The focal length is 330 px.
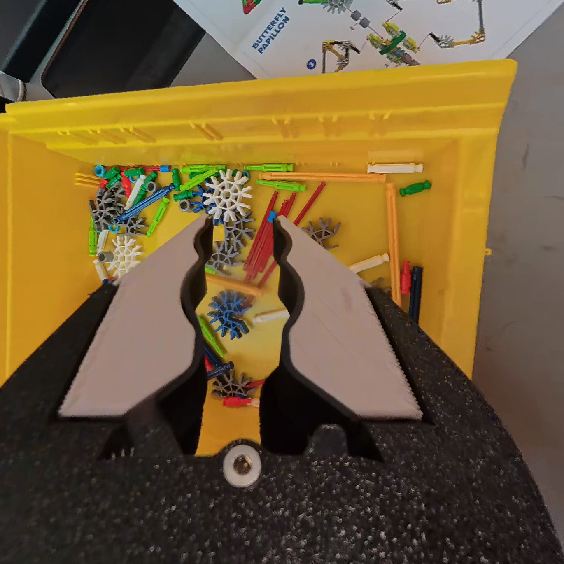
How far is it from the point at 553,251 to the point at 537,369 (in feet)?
0.241

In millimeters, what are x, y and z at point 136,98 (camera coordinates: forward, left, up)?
(149, 72, 91)

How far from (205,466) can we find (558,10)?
0.292 metres

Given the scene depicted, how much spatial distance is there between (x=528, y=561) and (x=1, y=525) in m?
0.074

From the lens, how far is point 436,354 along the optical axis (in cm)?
8.1

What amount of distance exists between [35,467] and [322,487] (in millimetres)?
47

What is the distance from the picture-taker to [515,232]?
220 mm

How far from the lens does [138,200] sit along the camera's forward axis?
257 millimetres

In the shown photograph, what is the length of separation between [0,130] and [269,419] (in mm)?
267

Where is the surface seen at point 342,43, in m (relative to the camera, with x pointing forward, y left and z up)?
(0.219, -0.040, 0.165)

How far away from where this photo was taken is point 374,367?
77 millimetres

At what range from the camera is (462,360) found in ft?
0.614

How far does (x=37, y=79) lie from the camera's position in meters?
0.270

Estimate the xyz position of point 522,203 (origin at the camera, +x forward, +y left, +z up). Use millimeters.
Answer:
(217, -144, 50)

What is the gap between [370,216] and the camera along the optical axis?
0.230 m

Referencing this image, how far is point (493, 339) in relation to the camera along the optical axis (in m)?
0.231

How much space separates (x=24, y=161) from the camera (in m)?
0.204
